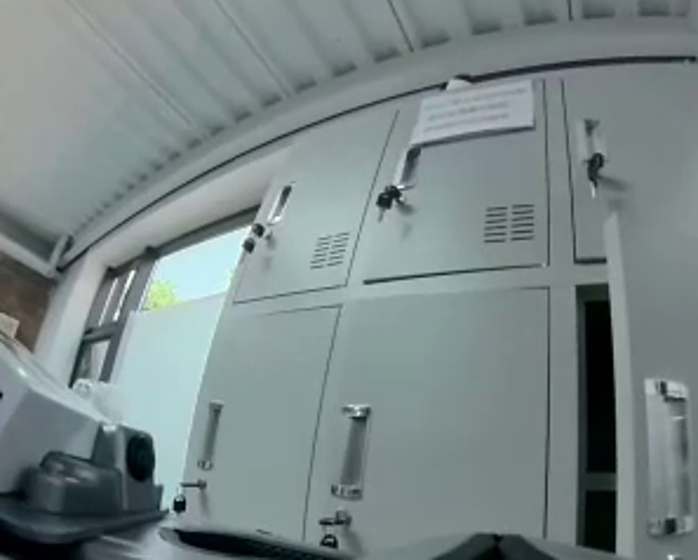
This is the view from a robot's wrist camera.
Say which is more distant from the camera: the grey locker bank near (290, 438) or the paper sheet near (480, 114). Looks like the paper sheet.
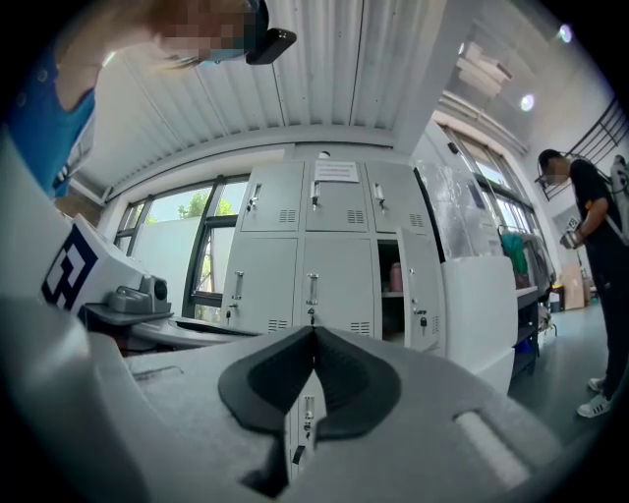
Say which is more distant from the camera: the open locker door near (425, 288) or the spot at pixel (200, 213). Looks like the spot at pixel (200, 213).
